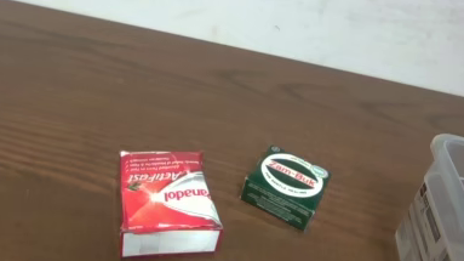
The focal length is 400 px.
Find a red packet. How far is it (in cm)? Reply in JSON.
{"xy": [171, 225], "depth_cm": 26.7}
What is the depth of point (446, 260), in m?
0.245
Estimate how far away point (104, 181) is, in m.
0.333
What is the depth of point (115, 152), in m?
0.364
